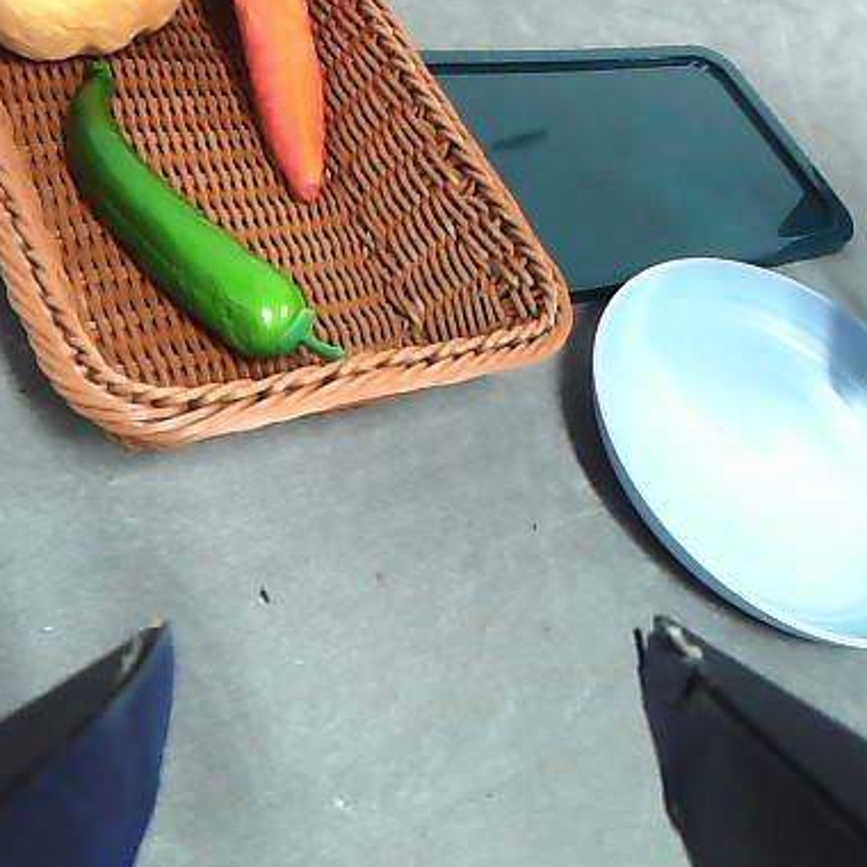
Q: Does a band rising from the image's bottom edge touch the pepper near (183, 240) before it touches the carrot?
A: Yes.
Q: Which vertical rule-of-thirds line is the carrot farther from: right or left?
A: Right.
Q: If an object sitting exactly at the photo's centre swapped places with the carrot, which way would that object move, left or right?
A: Left.
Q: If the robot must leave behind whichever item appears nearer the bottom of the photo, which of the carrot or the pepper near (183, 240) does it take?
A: The carrot.
